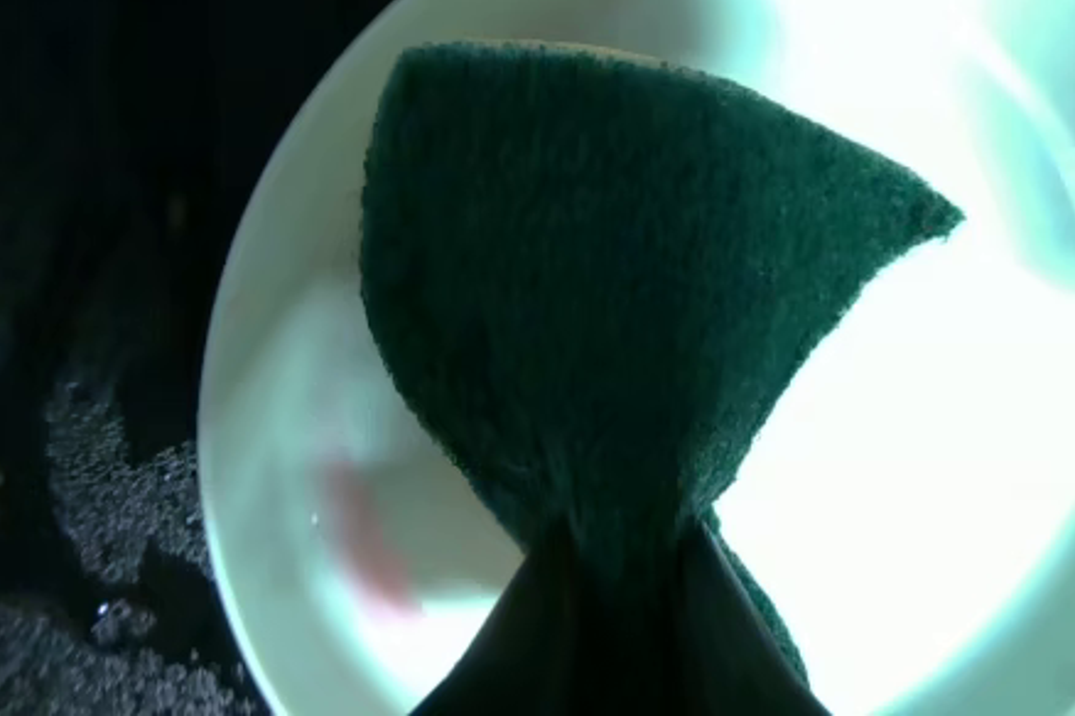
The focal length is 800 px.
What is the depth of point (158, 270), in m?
0.129
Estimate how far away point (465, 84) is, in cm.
9.6
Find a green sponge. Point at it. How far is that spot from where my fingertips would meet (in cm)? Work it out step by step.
Where the fingertips would meet: at (617, 557), depth: about 9.5 cm
Green sponge: at (631, 229), depth: about 9.0 cm
Ahead = object depth - fingertip depth = 9.0 - 9.5 = -0.5 cm
Right of the fingertips: about 0.2 cm
Down from the fingertips: about -3.9 cm
Straight-line distance = sqrt(ahead^2 + right^2 + down^2) = sqrt((-0.5)^2 + 0.2^2 + (-3.9)^2) = 3.9 cm
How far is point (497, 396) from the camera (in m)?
0.091
